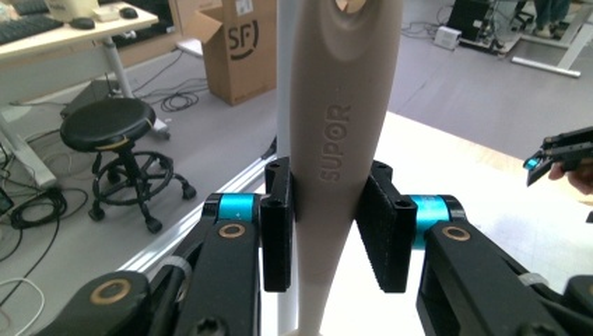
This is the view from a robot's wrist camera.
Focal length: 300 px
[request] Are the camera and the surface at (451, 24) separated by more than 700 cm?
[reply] No.
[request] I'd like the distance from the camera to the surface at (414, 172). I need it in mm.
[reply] 635 mm.
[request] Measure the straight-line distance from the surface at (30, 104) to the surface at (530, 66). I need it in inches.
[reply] 152.8 in.
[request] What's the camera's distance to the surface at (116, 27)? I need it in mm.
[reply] 1228 mm.
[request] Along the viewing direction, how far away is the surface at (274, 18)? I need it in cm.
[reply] 183.8 cm.
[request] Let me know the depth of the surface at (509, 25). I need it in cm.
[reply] 299.9 cm.
